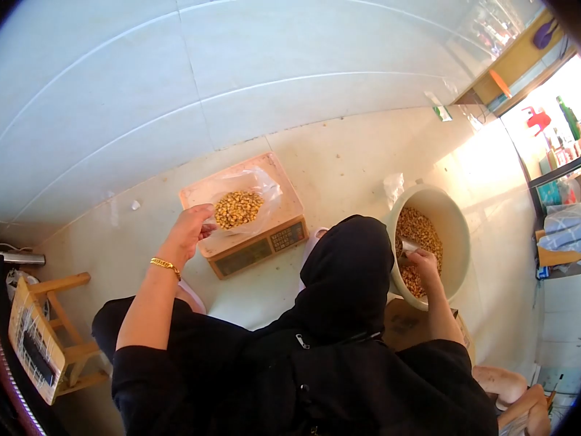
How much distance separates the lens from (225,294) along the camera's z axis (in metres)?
0.70

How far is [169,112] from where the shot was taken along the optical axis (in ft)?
1.64

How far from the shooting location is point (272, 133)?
0.85m

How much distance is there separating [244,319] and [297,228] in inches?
13.84

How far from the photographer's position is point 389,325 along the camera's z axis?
638 millimetres

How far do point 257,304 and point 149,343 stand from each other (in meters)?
0.50

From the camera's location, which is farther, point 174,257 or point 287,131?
point 287,131

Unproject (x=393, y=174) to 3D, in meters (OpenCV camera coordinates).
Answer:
(0.452, -0.192, 0.899)

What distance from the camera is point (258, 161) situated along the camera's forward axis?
695mm

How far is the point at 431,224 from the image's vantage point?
0.66 meters

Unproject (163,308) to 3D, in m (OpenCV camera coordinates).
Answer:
(-0.188, 0.134, 0.276)

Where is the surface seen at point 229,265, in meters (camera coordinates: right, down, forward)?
(-0.190, 0.147, 0.675)

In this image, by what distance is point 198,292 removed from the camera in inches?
26.65

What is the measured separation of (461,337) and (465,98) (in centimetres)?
181.4

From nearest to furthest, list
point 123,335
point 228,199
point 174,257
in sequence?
point 123,335, point 174,257, point 228,199

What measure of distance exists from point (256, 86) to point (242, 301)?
2.243 feet

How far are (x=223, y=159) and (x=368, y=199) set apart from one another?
587 millimetres

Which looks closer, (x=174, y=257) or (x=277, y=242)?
(x=174, y=257)

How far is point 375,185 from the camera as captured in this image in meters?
0.89

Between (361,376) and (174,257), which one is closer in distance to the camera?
(361,376)

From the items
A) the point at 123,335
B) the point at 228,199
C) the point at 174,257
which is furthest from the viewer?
the point at 228,199

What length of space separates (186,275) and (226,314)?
187 mm

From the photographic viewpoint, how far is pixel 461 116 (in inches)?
43.03
